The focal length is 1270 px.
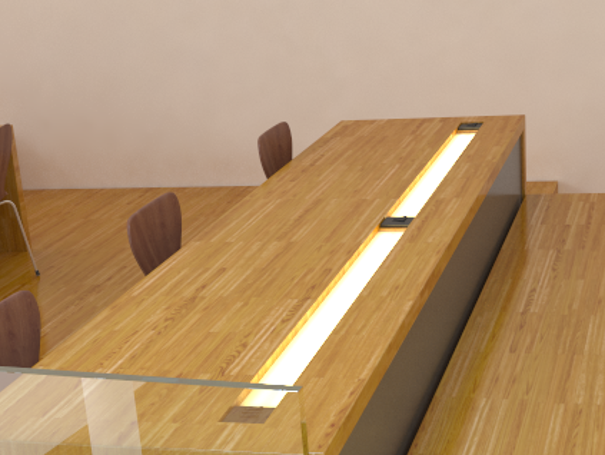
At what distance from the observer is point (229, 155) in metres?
7.07

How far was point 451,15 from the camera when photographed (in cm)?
655

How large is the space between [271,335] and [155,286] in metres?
0.54

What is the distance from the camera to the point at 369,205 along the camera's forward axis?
3924 mm

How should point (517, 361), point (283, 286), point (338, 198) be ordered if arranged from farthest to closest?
point (338, 198) > point (517, 361) > point (283, 286)

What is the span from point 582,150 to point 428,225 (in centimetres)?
312

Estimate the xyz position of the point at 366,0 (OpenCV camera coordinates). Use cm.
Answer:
(33, -115, 665)

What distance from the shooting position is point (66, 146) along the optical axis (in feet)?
24.0

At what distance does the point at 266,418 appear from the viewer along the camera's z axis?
2096 millimetres

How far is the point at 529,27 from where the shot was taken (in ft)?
21.2

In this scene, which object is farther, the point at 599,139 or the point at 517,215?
the point at 599,139

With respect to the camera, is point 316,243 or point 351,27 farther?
point 351,27

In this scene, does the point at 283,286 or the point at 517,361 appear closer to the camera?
the point at 283,286

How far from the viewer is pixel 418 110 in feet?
22.1

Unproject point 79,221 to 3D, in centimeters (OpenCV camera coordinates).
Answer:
(-116, -3, 660)

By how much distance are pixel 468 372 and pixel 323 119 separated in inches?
144

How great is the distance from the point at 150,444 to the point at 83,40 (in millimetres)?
5218

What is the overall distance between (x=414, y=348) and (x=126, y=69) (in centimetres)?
439

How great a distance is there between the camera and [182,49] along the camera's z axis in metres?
6.98

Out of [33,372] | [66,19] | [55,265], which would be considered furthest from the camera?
[66,19]

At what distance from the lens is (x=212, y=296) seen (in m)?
3.15

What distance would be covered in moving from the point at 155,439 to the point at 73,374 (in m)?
0.19

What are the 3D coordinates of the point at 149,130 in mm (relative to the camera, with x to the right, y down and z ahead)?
(-858, -536, 7163)
